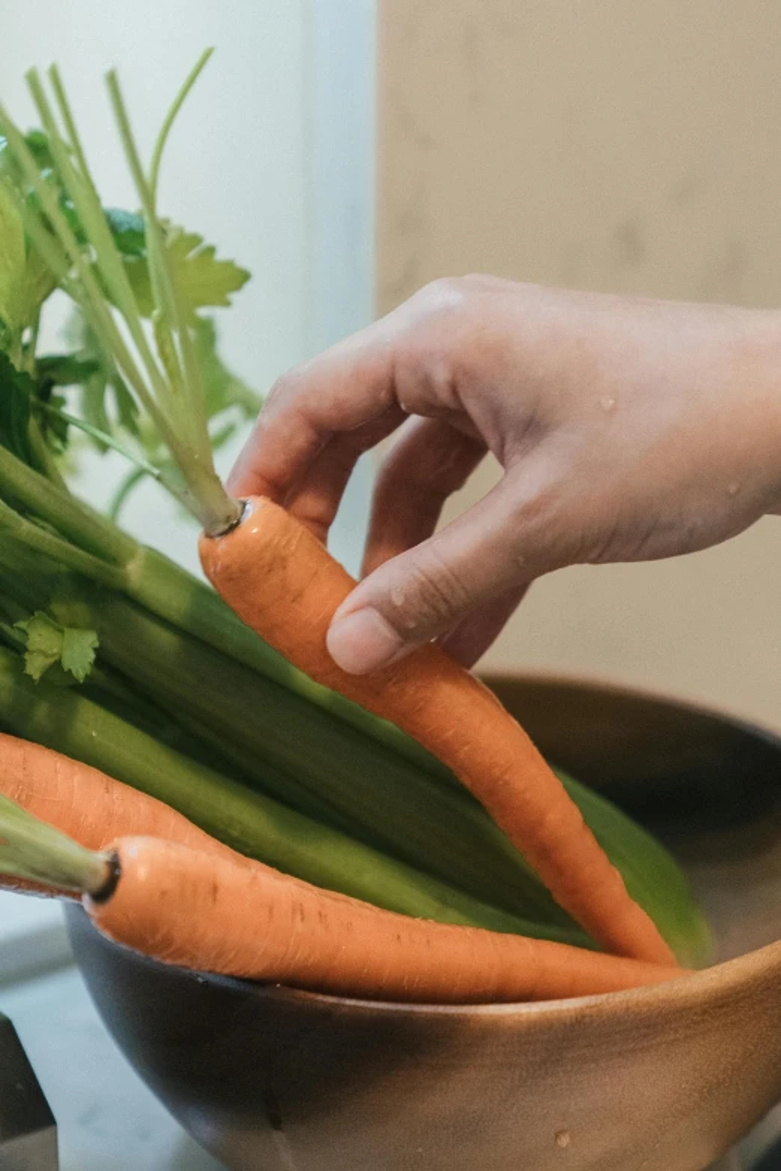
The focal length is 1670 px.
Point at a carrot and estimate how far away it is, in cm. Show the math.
Location: (332, 936)
Opposite edges: (86, 896), (674, 977)
Apparent size = √((674 − 86)² + (977 − 896)²) = 594 px
Actual size ≈ 14.5 cm
Distance from the camera = focal length × actual size ÷ apparent size = 1670 × 14.5 ÷ 594 = 40.8 cm
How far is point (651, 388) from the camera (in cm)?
41.4
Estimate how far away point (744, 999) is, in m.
0.381
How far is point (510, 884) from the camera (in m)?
0.512
